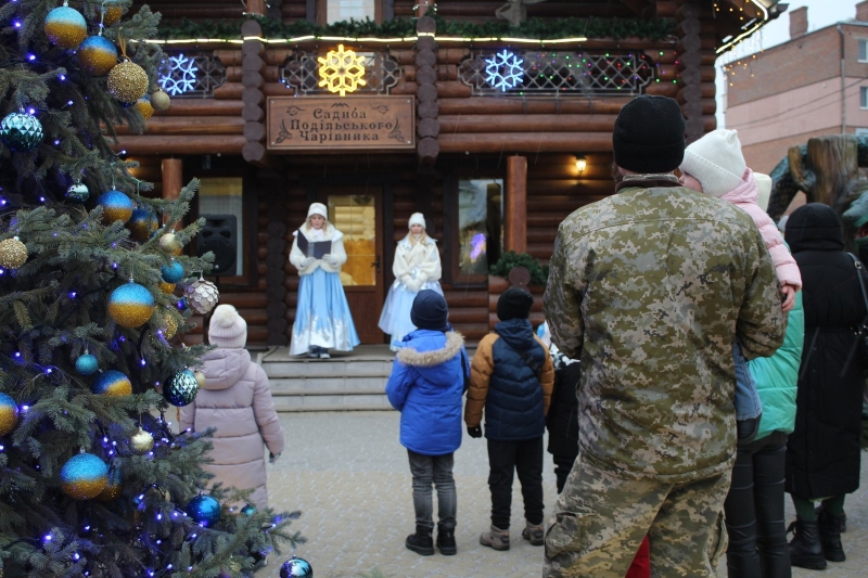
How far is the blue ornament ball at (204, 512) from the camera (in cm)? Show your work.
Edge pixels: (187, 510), (221, 510)
Actual span ~ 13.0 cm
Span in the image = 221 - 187 = 34 px
Focal length ~ 810 px
Depth = focal length * actual span / span in the image = 810 * 13.0 / 34 = 309.7 cm
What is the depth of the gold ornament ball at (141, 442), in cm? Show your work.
Edge pixels: (150, 432), (135, 452)
Actual span ~ 8.3 cm
Span in the image = sqrt((150 - 135)**2 + (452 - 432)**2) = 25 px
Depth = focal length * actual span / span in the image = 810 * 8.3 / 25 = 268.9 cm
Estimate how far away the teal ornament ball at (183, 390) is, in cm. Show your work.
Edge pixels: (181, 370), (181, 406)
Actual span ~ 13.9 cm
Span in the image = 406 - 370 = 36 px
Depth = focal length * actual span / span in the image = 810 * 13.9 / 36 = 312.8 cm
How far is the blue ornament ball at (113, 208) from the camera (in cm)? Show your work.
Edge pixels: (97, 203), (133, 203)
Actual span ~ 13.0 cm
Span in the image = 133 - 97 = 36 px
Depth = focal length * actual span / span in the image = 810 * 13.0 / 36 = 292.5 cm
